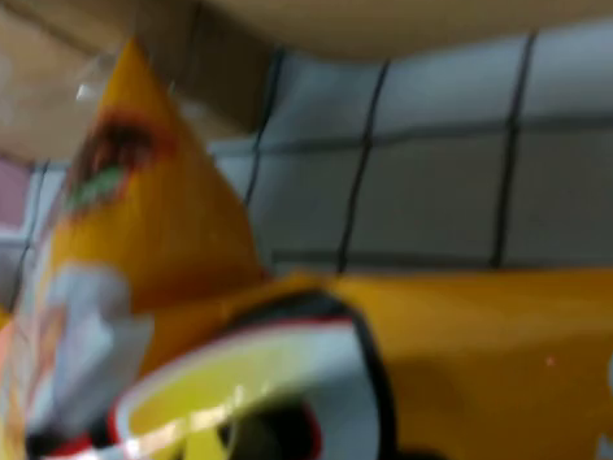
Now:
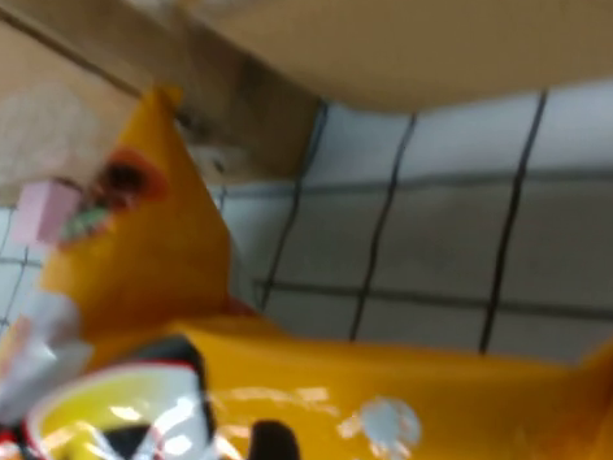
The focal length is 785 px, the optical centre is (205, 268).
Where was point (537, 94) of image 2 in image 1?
[525, 37]
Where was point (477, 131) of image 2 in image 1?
[459, 78]
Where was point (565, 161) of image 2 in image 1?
[563, 108]
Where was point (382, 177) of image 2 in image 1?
[354, 132]
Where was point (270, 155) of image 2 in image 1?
[227, 111]
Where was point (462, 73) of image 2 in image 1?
[450, 14]
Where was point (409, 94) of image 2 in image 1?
[385, 39]
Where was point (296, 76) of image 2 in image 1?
[261, 22]
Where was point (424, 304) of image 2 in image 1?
[414, 268]
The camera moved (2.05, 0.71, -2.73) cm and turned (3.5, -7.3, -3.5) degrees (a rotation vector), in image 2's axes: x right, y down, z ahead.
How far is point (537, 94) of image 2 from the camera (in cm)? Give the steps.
Match in image 1: (525, 37)
Lens distortion: small
With the camera's turn undone = (525, 37) rotated by (-3.5, 7.3, 3.5) degrees = (656, 99)
Parallax in x = 656 - 537 = 119 px
Pixels from centre = 656 - 205 = 451 px
Depth = (focal length × move right - pixels from centre × move ahead) / parallax = (785 × 2.05 - 451 × (-2.73)) / 119 = (1609.25 - (-1231.23)) / 119 = 2840.48 / 119 = 23.9 cm
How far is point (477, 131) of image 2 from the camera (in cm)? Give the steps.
Match in image 1: (459, 78)
Lens distortion: small
With the camera's turn undone = (459, 78) rotated by (-3.5, 7.3, 3.5) degrees = (581, 139)
Parallax in x = 581 - 477 = 104 px
Pixels from centre = 581 - 205 = 376 px
Depth = (focal length × move right - pixels from centre × move ahead) / parallax = (785 × 2.05 - 376 × (-2.73)) / 104 = (1609.25 - (-1026.48)) / 104 = 2635.73 / 104 = 25.3 cm
